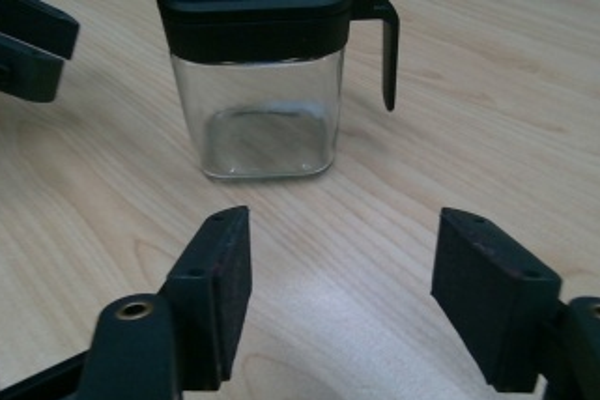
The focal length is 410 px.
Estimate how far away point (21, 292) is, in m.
0.16
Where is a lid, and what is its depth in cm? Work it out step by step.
Pixel: (221, 32)
Edges: (165, 31), (346, 31)
Size in the image = 346 - 165 = 181 px
Real size: about 6.9 cm
Depth = focal length * real size / size in the image = 410 * 6.9 / 181 = 15.6 cm
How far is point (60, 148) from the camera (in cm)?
22.3
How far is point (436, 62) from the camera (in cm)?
29.2
